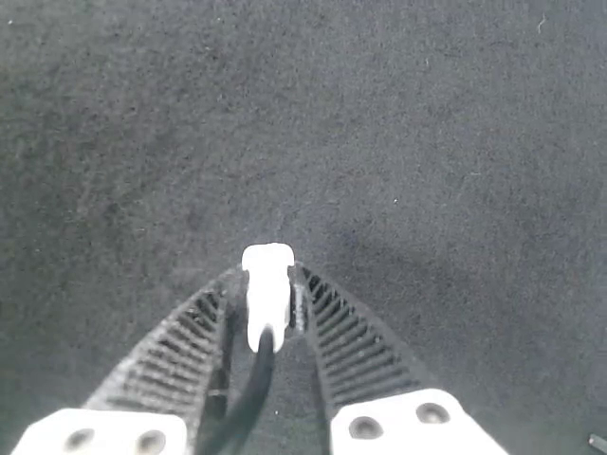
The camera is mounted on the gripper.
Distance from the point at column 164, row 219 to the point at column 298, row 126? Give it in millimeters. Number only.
69
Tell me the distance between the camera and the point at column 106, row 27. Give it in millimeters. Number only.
180
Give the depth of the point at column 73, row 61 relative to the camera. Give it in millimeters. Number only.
179
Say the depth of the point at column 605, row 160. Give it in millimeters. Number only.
196
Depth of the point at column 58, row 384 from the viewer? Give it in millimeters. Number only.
170
